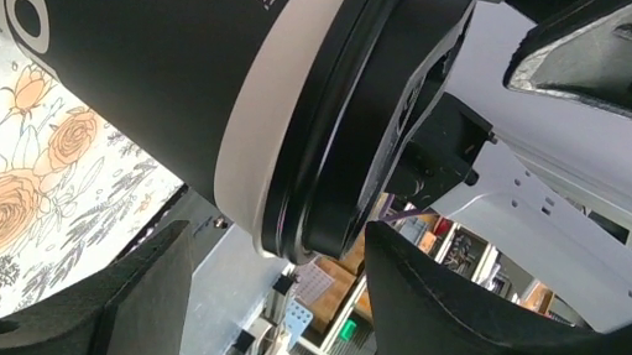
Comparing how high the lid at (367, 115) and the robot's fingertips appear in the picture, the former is higher.
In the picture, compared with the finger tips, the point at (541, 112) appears higher.
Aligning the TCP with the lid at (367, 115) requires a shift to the right.
